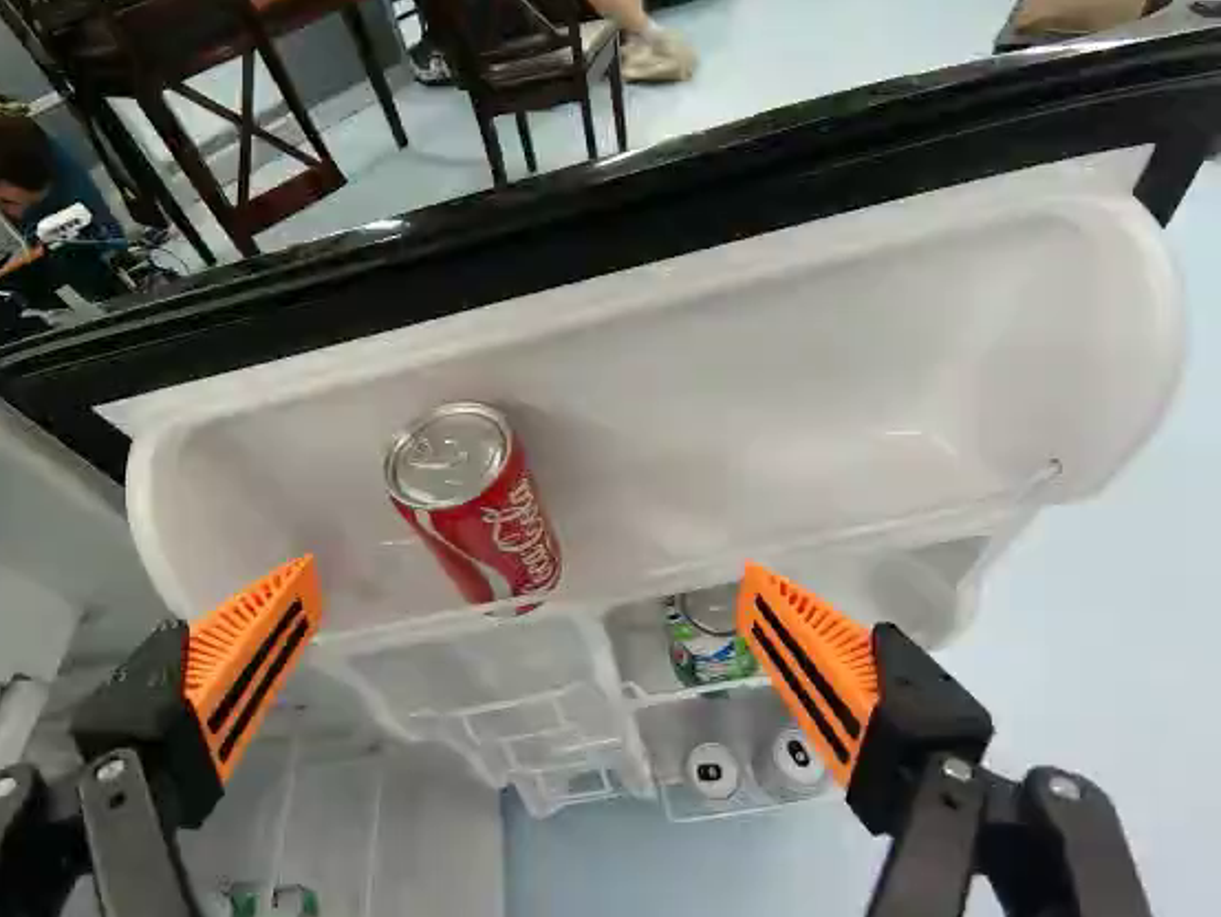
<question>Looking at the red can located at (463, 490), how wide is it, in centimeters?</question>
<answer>5.1 centimeters</answer>
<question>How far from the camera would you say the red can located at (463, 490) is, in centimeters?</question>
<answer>19.8 centimeters</answer>
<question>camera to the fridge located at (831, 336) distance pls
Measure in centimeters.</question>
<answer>22.6 centimeters</answer>
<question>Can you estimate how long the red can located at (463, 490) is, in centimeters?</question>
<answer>9.2 centimeters</answer>
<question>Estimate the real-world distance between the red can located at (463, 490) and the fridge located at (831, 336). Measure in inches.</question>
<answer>6.7 inches</answer>
